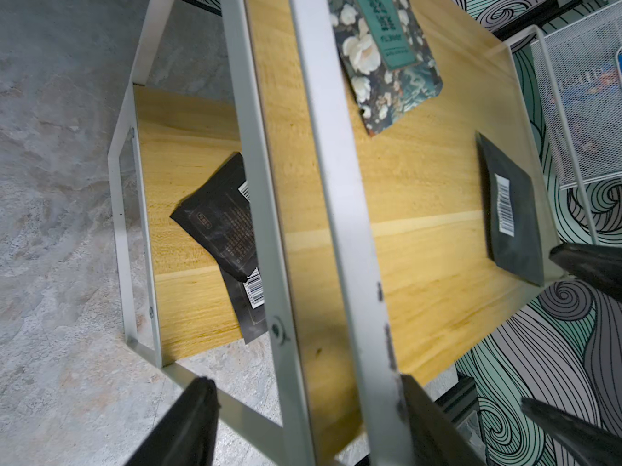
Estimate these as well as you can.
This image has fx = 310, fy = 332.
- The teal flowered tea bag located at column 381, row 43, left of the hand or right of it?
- With the gripper as reference, the teal flowered tea bag located at column 381, row 43 sits to the right.
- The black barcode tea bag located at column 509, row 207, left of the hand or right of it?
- With the gripper as reference, the black barcode tea bag located at column 509, row 207 sits to the right.
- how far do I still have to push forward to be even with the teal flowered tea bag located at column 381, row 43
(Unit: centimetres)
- The gripper's remaining advance to be level with the teal flowered tea bag located at column 381, row 43 is 8cm.
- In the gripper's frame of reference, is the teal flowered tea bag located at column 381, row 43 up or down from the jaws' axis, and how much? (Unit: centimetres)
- For the arm to point straight at the teal flowered tea bag located at column 381, row 43, its up/down shift in the tool frame is 9cm up.
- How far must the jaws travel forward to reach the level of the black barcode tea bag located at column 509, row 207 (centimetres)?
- Ignoring sideways offset, the black barcode tea bag located at column 509, row 207 is ahead of the fingertips along the gripper's pointing direction by 13cm.
